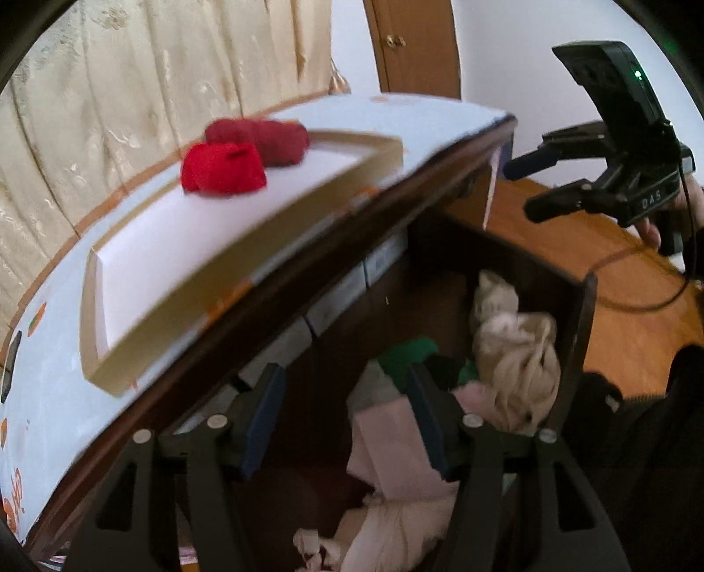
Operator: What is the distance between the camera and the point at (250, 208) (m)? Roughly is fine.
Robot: roughly 0.23 m
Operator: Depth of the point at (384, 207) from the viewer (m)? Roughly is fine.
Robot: roughly 0.21 m
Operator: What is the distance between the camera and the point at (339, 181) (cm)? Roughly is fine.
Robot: roughly 18 cm
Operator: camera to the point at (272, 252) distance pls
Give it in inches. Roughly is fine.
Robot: roughly 7 in
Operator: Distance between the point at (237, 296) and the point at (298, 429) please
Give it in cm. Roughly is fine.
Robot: roughly 16 cm
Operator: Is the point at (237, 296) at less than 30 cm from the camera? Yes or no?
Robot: yes
